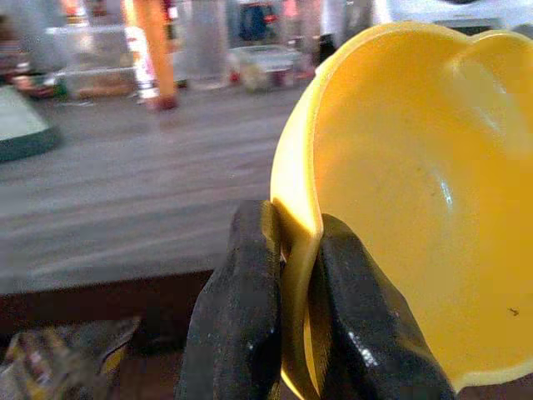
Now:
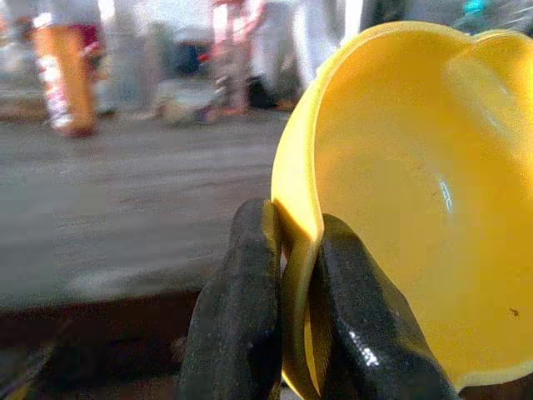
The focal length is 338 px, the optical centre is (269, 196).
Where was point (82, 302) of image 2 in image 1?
hidden
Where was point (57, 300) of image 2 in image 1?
hidden
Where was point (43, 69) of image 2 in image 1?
[131, 40]
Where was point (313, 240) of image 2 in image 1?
moved
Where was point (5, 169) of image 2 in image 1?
[110, 145]
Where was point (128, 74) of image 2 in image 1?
[201, 42]
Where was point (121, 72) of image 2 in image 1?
[193, 41]
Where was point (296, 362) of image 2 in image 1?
on the gripper
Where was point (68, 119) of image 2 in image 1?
[153, 93]
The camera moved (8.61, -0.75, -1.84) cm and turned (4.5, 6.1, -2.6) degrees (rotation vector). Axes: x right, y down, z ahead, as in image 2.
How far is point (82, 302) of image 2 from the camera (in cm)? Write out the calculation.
Same point in image 1: hidden, so can't triangulate
Estimated depth ≈ 22.9 cm
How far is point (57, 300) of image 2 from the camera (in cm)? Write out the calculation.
Same point in image 1: hidden, so can't triangulate
Estimated depth ≈ 22.5 cm
